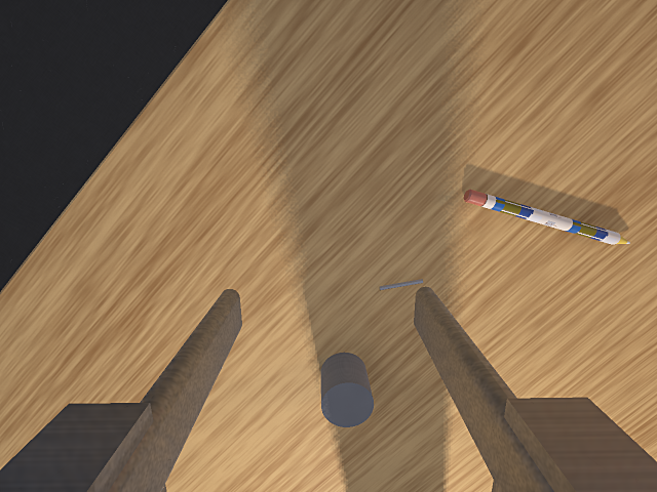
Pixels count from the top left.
Which is closer to the camera if you compare the point at (169,490) and the pen located at (543,217)?
Options: the pen located at (543,217) | the point at (169,490)
the pen located at (543,217)
I want to know how far the point at (276,391) is from the camera.
Options: 25.0 centimeters | 12.7 centimeters | 6.5 centimeters | 49.2 centimeters
25.0 centimeters
How far is the cylinder located at (345,391) from me, looking through this camera?
Options: 10.2 centimeters | 21.1 centimeters | 14.7 centimeters | 7.1 centimeters
21.1 centimeters
Of the point at (74,323) and the point at (383,10), which sits deeper in the scene?
Options: the point at (74,323) | the point at (383,10)
the point at (74,323)
How long would a straight line from the cylinder located at (345,391) to the pen located at (543,217) be?
Options: 4.2 centimeters | 17.2 centimeters | 2.1 centimeters | 8.5 centimeters
17.2 centimeters
Distance of the point at (377,262) from camera < 10 centimeters?
Options: No | Yes
No
The point at (312,344) is how far from the camera?
Options: 50.0 centimeters | 24.1 centimeters | 11.6 centimeters | 103.7 centimeters
24.1 centimeters
